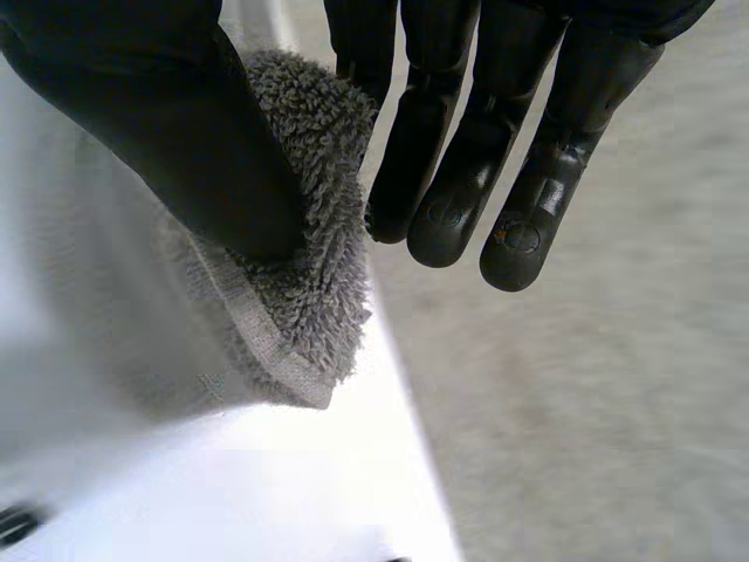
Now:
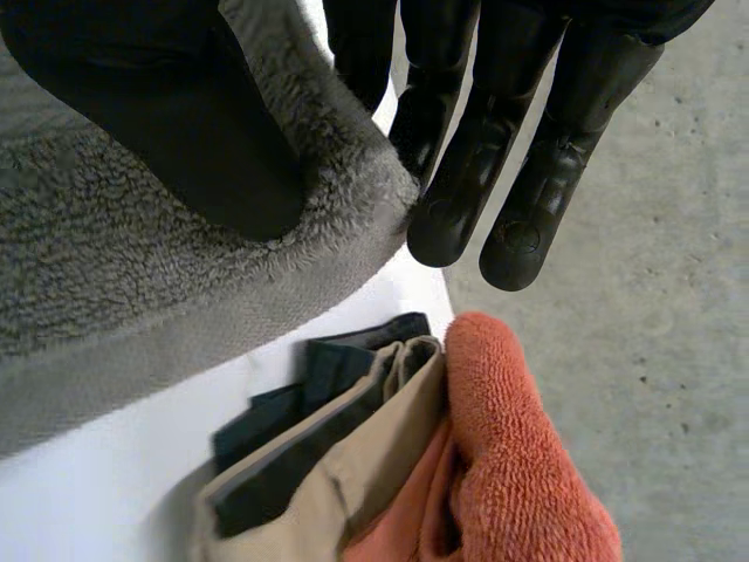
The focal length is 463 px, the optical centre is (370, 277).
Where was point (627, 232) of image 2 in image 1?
[599, 458]
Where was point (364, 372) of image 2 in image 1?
out of view
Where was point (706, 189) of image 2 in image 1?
[658, 421]
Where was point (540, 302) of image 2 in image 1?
[533, 524]
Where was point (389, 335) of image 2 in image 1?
out of view
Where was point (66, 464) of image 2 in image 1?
out of view
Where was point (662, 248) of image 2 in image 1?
[634, 474]
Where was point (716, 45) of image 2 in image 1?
[635, 308]
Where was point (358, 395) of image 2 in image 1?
out of view
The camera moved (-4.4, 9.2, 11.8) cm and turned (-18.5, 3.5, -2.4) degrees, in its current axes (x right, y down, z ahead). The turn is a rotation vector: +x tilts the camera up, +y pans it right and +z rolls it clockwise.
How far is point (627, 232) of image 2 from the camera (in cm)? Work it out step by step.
Match in image 1: (599, 458)
Lens distortion: small
Without the rotation = (599, 458) rotated by (18.5, -3.5, 2.4) degrees = (546, 305)
Shift in x = 546 − 627 = -81 px
Pixels from centre = 546 − 370 = 176 px
Depth = (focal length × move right − pixels from centre × move ahead) / shift = (463 × (-4.4) − 176 × 11.8) / (-81) = (-2037.2 − 2076.8) / (-81) = -4114 / (-81) = 50.8 cm
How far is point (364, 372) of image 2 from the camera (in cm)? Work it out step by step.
Match in image 1: out of view, so can't triangulate
Estimated depth ≈ 24.7 cm
